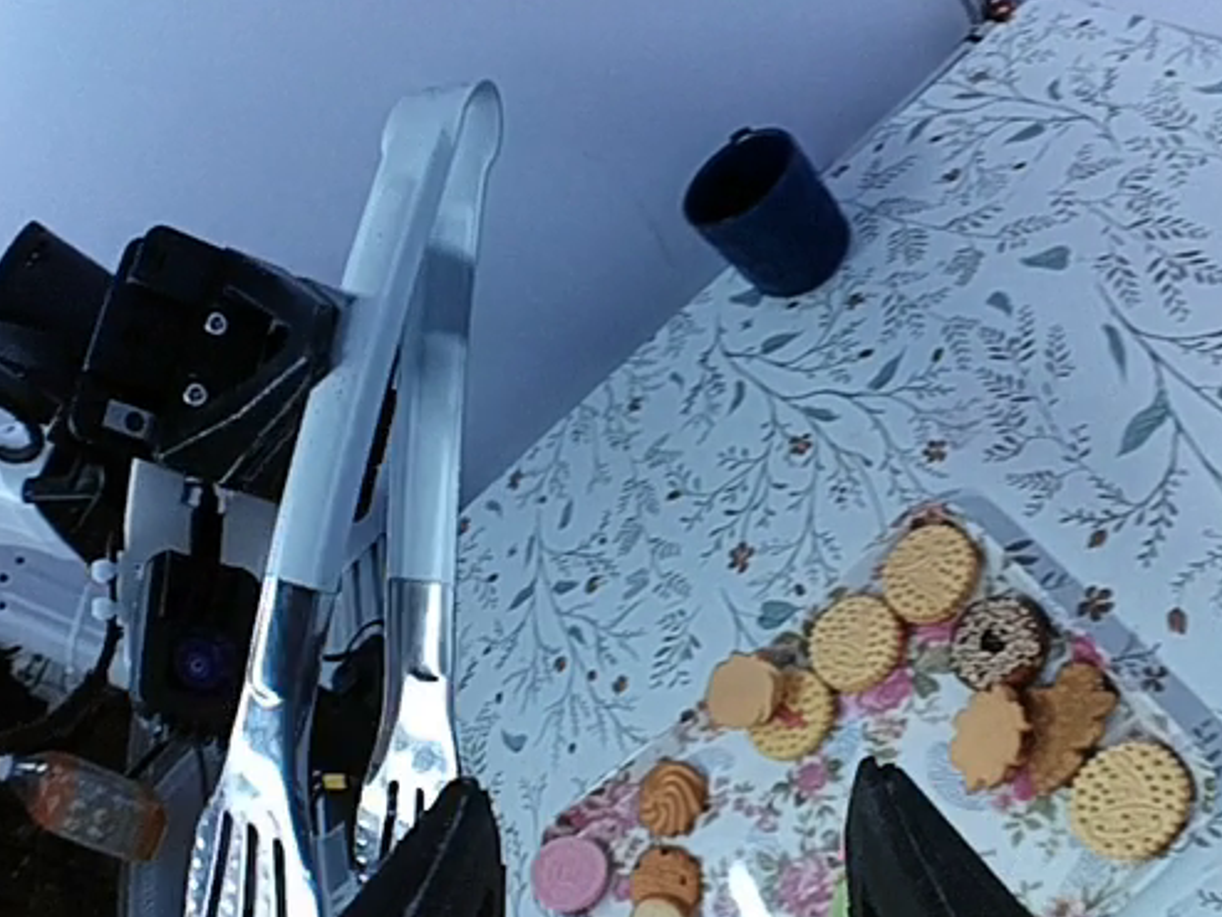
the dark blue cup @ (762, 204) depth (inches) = 20
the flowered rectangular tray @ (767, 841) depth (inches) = 14
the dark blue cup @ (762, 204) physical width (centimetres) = 8
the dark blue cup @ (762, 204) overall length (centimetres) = 12
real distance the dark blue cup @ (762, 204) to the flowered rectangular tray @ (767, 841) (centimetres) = 36
